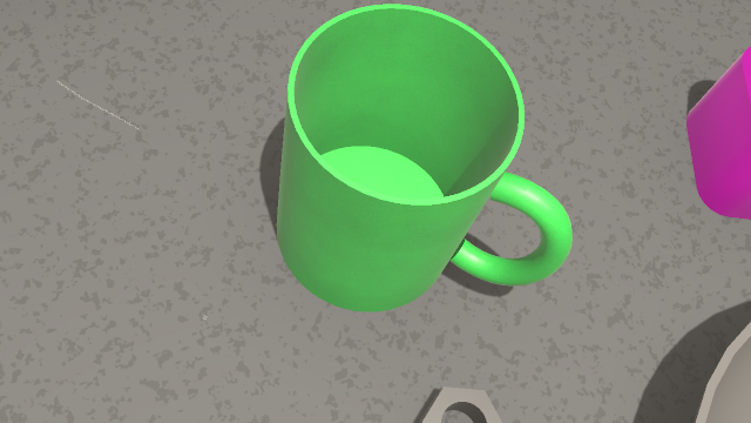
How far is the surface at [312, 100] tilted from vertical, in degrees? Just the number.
0
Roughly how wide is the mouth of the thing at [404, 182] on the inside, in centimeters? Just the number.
6.8
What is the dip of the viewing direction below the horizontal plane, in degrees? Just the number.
62
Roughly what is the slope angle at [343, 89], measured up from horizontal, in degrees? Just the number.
90
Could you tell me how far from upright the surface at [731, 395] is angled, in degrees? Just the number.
44
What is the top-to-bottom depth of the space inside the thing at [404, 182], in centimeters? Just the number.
8.3
